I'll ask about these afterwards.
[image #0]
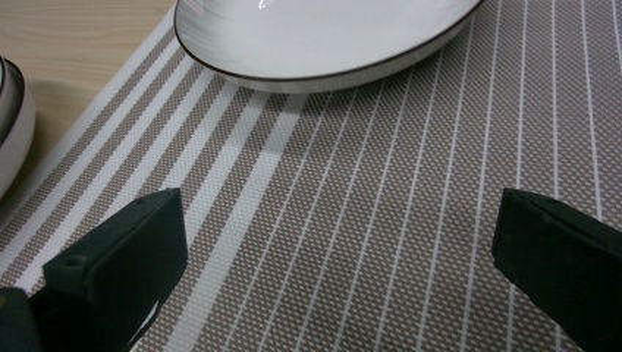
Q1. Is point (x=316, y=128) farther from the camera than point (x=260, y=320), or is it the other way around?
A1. point (x=316, y=128)

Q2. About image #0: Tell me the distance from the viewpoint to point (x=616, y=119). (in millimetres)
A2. 132 millimeters

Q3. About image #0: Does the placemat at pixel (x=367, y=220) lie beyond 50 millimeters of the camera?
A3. yes

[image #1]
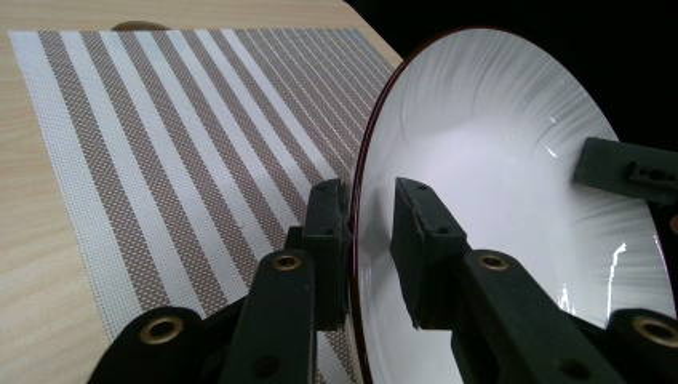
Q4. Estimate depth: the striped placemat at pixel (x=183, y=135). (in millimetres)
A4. 218 millimeters

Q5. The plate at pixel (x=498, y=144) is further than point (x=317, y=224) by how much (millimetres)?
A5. 90 millimeters

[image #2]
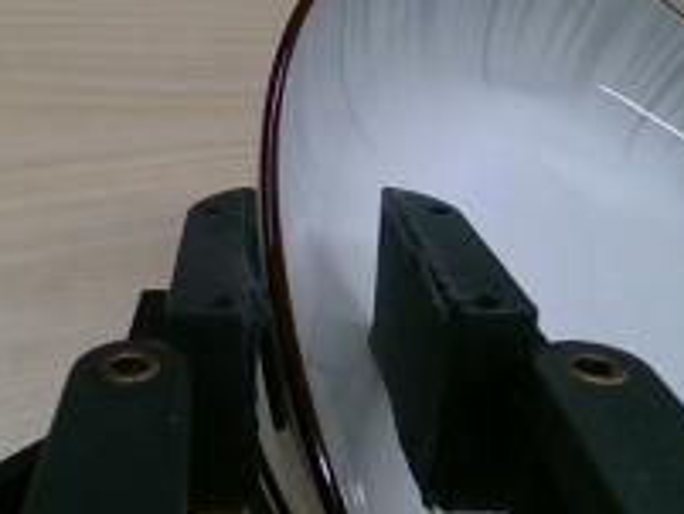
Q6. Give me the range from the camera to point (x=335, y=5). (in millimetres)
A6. 156 millimeters

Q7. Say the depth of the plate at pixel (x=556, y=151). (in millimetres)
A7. 200 millimeters

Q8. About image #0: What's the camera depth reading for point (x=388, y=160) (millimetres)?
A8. 144 millimeters

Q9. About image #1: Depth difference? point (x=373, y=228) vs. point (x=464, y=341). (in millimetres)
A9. 39 millimeters

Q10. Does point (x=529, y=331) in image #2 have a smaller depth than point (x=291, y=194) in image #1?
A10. yes

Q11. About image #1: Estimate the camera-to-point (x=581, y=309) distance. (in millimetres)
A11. 170 millimeters

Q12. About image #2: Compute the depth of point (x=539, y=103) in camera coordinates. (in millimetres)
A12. 199 millimeters

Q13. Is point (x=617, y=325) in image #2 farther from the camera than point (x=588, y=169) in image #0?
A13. yes

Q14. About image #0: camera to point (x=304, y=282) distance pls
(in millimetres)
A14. 123 millimeters

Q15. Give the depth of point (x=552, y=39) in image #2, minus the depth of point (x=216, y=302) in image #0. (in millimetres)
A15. 71 millimeters

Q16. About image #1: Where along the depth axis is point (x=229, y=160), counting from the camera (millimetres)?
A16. 219 millimeters

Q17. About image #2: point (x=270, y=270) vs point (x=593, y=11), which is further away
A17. point (x=593, y=11)

